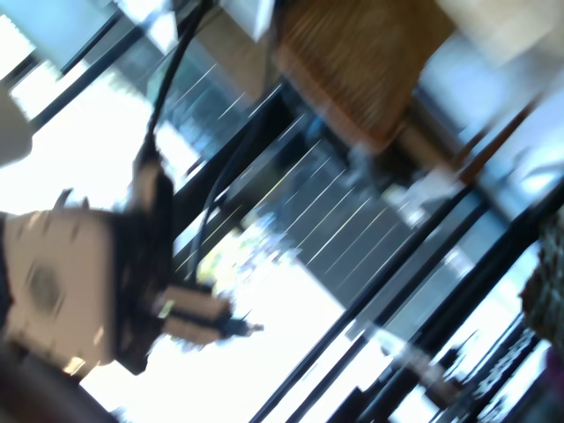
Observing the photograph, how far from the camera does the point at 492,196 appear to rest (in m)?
2.710

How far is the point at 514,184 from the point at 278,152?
4.074 ft

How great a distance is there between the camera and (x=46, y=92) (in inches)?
96.89

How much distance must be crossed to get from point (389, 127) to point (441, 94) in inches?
33.12

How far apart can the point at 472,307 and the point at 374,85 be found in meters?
1.338

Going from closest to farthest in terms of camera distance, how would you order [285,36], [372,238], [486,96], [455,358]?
[285,36] → [486,96] → [455,358] → [372,238]

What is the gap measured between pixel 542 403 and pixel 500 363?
0.838 feet

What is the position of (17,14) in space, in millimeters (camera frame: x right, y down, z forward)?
(-983, -751, 2023)

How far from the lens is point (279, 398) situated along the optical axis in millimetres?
2514

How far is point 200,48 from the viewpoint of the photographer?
8.069ft

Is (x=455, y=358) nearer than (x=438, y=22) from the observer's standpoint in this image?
No

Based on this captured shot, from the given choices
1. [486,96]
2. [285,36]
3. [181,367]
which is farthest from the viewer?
[181,367]

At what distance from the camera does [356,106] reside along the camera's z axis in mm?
1565

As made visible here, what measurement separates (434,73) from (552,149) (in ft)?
1.793

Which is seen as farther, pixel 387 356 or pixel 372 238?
pixel 372 238

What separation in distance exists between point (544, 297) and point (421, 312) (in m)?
2.706

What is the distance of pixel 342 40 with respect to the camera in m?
1.560

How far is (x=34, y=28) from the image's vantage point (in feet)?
6.601

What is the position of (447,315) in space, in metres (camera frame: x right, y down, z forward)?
(0.766, 0.457, 2.469)

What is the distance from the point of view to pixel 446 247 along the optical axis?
273.5cm

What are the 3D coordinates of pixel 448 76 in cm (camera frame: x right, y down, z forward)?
(68.4, -56.1, 218.5)

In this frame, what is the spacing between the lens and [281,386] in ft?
8.462

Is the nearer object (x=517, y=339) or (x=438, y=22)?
(x=438, y=22)
